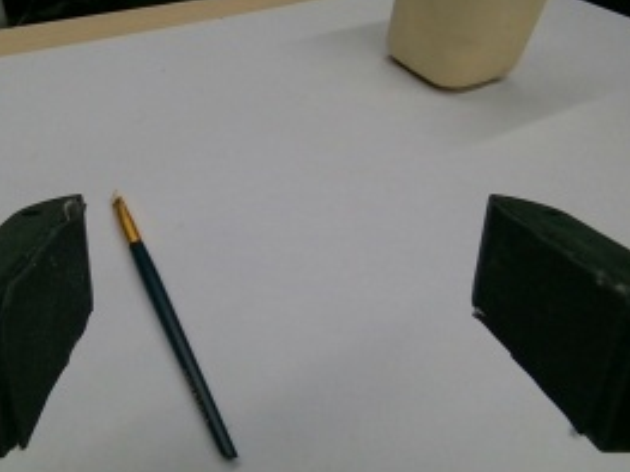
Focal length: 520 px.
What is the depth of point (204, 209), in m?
0.278
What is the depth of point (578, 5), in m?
0.561
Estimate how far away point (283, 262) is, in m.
0.253
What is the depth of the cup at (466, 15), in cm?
35.9
